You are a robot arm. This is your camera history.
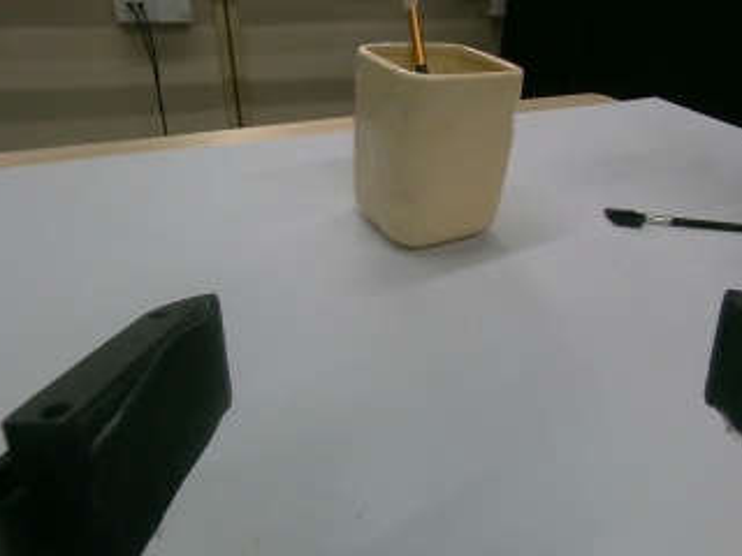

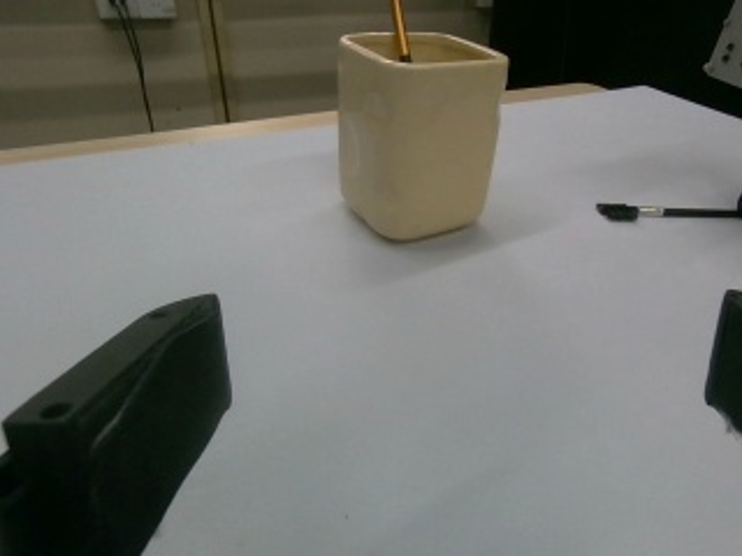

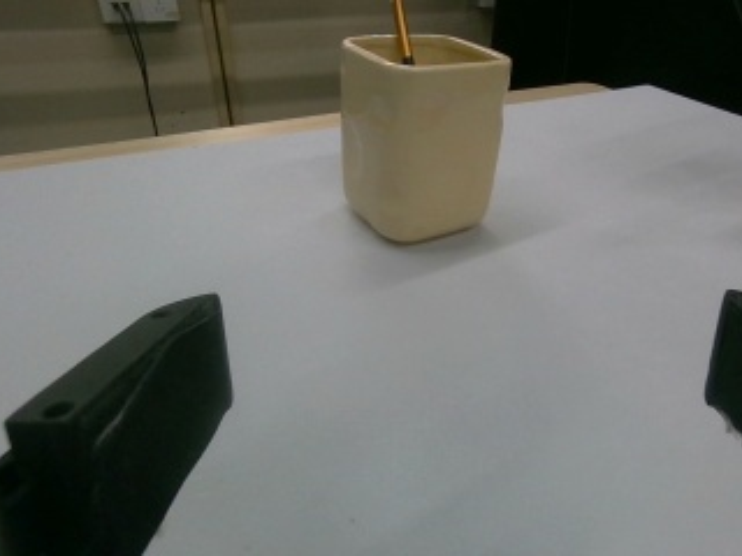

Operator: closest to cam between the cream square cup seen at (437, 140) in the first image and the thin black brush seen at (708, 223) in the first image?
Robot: the cream square cup
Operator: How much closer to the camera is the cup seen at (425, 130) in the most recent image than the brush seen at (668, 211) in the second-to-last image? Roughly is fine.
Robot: 11 cm
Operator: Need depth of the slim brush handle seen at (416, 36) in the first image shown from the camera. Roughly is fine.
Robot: 32 cm
